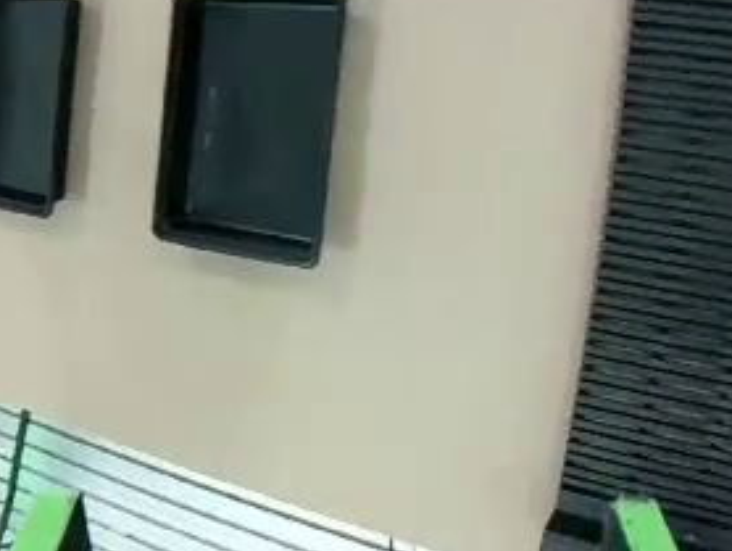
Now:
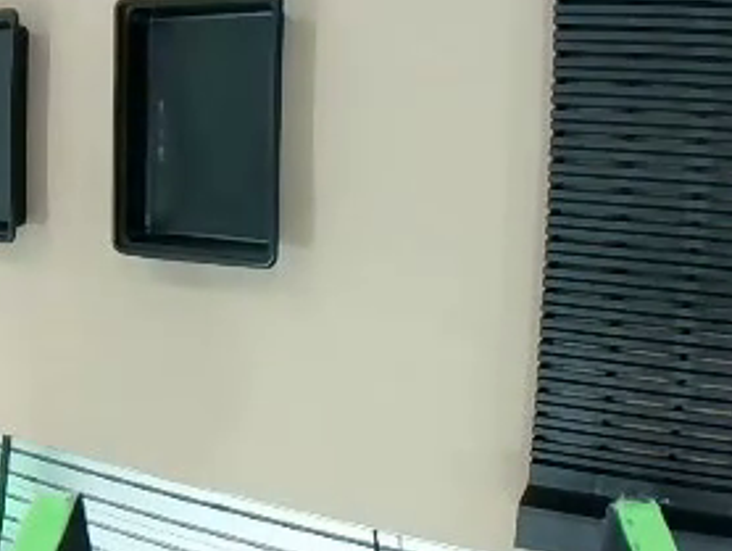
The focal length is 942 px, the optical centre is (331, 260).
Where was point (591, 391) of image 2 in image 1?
[626, 421]
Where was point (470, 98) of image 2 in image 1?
[531, 114]
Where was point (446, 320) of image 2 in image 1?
[487, 336]
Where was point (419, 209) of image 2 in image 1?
[470, 222]
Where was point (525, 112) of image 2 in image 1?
[586, 133]
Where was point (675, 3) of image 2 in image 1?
out of view
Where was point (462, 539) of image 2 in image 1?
out of view
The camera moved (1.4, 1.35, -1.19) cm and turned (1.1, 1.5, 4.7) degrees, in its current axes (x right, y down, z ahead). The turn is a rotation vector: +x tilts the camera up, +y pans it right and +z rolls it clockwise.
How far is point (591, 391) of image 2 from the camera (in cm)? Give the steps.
Same point in image 1: (626, 421)
Lens distortion: too large to triangulate
Depth by eye ~ 56.0 cm
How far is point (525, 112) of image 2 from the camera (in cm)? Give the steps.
Same point in image 1: (586, 133)
Lens distortion: too large to triangulate
Depth by eye ~ 57.6 cm
